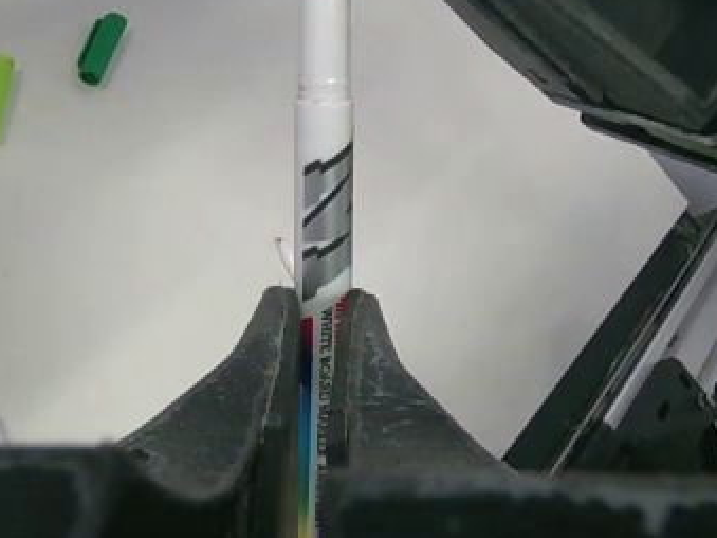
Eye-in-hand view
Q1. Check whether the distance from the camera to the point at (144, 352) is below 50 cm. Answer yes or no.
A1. yes

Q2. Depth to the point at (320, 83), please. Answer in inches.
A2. approximately 5.0 in

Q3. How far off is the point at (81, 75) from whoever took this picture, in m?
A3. approximately 0.391 m

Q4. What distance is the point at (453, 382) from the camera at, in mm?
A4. approximately 444 mm

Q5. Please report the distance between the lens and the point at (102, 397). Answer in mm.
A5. approximately 343 mm

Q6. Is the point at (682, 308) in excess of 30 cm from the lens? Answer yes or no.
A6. yes

